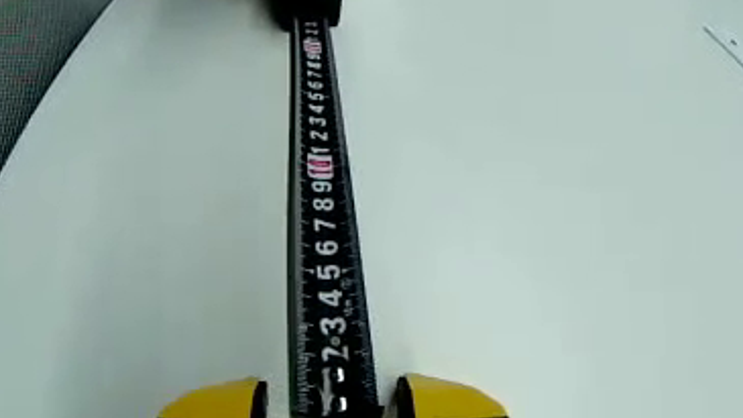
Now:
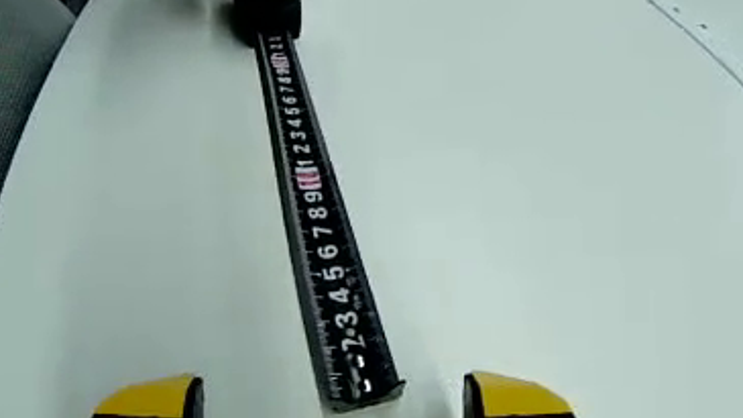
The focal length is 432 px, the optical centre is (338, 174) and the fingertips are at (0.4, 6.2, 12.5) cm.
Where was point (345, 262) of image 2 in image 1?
[343, 261]
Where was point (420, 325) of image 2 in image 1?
[411, 337]
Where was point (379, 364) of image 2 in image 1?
[360, 381]
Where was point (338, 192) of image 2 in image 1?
[349, 185]
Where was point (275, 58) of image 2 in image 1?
[308, 42]
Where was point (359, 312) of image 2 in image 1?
[348, 320]
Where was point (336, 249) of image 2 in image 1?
[336, 246]
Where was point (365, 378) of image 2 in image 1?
[341, 395]
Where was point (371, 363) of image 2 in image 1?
[351, 379]
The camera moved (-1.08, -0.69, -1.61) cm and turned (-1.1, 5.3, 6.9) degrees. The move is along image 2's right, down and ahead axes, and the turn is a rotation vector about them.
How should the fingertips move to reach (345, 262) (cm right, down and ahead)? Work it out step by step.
In image 1: (343, 261)
Lens distortion: small
Corrected for the turn = (343, 261) rotated by (1.1, -5.3, -6.9) degrees = (313, 254)
Parallax in x = 313 - 345 = -32 px
Pixels from centre = 313 - 338 = -25 px
Depth = (focal length * move right - pixels from centre * move ahead) / parallax = (432 * (-1.08) - (-25) * (-1.61)) / (-32) = (-466.56 - 40.25) / (-32) = -506.81 / (-32) = 15.8 cm
Right of the camera = (x - centre x) * depth / focal length = (345 - 338) * 15.8 / 432 = 0.3 cm
Down from the camera = (y - centre y) * depth / focal length = (262 - 174) * 15.8 / 432 = 3.2 cm
From the fingertips = (right, down, depth) - fingertips = (0.3, 3.2, 15.8) - (0.4, 6.2, 12.5) = (-0.1, -3.0, 3.3) cm
Is that point where the fingertips would close? no
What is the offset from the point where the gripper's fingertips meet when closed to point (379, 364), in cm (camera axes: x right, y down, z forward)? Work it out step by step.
In image 1: (360, 381)
Lens distortion: large, but it has little effect on this depth
Corrected for the turn = (360, 381) rotated by (1.1, -5.3, -6.9) degrees = (344, 369)
Parallax in x = 344 - 379 = -35 px
Pixels from centre = 344 - 338 = 6 px
Depth = (focal length * move right - pixels from centre * move ahead) / parallax = (432 * (-1.08) - 6 * (-1.61)) / (-35) = (-466.56 - (-9.66)) / (-35) = -456.9 / (-35) = 13.1 cm
Right of the camera: about 1.4 cm
Down from the camera: about 6.2 cm
From the fingertips = (right, down, depth) - fingertips = (1.4, 6.2, 13.1) - (0.4, 6.2, 12.5) = (1.0, 0.0, 0.6) cm
Is that point where the fingertips would close? maybe
